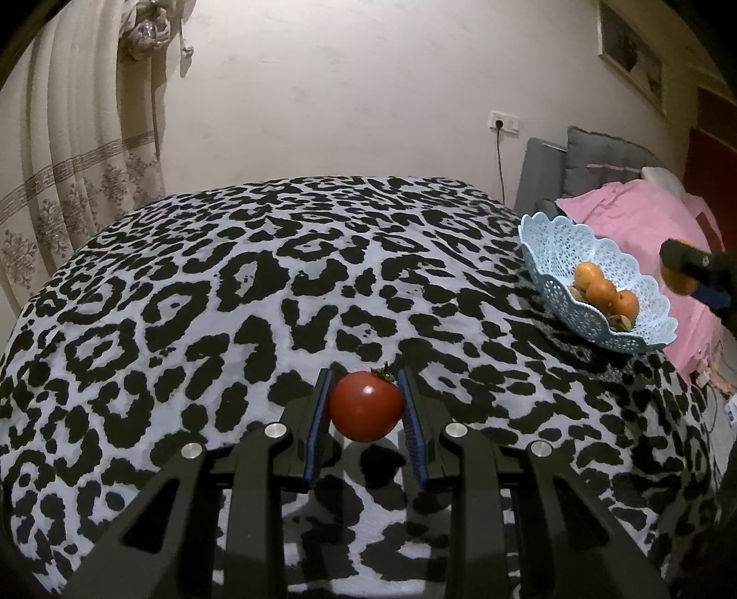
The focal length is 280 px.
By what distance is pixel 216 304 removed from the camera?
214 millimetres

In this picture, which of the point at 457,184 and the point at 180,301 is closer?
the point at 180,301

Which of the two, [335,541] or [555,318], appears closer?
[335,541]

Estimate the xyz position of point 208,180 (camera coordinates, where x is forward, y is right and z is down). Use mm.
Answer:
(990, -665, -523)

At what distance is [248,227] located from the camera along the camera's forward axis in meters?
0.317

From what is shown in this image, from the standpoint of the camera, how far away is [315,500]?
0.114 m

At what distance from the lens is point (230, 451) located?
6.7cm

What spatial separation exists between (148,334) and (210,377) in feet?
0.263

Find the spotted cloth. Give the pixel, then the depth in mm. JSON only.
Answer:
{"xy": [230, 276], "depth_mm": 239}

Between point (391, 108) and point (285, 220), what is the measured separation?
37.12 inches

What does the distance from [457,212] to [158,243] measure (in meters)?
0.421

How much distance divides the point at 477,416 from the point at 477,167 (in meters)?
1.308

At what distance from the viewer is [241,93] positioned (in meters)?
0.799

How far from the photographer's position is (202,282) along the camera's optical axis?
230mm

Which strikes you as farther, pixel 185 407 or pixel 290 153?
pixel 290 153

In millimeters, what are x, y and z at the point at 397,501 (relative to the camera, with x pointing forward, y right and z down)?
(116, 16, 98)

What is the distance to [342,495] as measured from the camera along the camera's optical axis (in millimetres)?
117

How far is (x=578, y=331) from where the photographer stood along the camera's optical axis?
19.2 centimetres

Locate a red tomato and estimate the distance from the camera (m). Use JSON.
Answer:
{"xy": [366, 405], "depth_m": 0.100}
